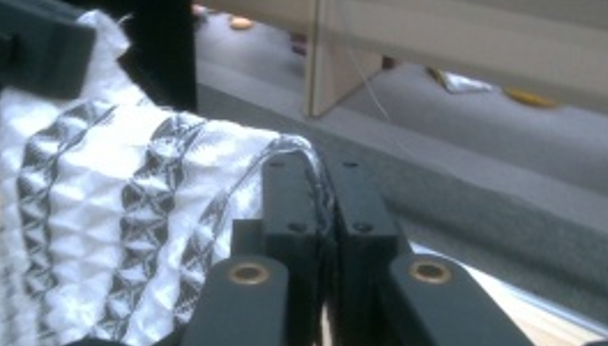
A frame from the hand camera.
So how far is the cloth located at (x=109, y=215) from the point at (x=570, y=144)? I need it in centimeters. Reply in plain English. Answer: Around 206 cm, point to point.
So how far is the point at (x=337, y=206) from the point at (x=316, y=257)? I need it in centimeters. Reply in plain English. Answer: Around 1 cm, point to point.
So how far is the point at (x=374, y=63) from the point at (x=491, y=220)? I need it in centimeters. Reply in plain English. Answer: Around 92 cm, point to point.
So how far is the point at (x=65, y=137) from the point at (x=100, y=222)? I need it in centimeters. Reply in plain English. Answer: Around 3 cm, point to point.
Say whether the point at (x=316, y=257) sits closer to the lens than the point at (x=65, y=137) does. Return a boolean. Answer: true
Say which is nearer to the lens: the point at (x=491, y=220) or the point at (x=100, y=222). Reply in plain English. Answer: That would be the point at (x=100, y=222).
